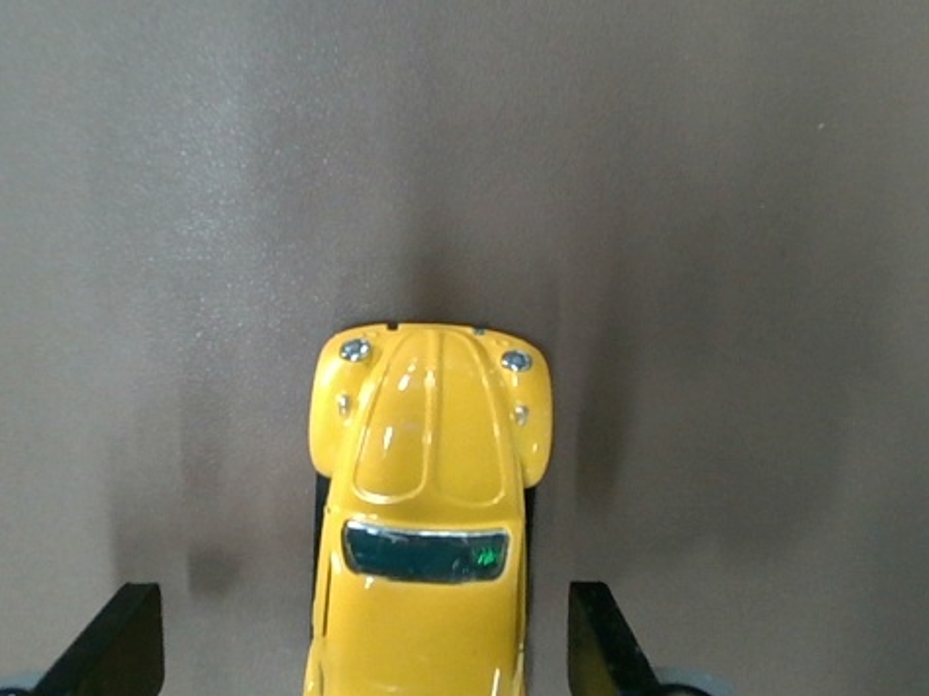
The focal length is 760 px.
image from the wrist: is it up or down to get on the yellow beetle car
up
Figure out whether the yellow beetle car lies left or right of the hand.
right
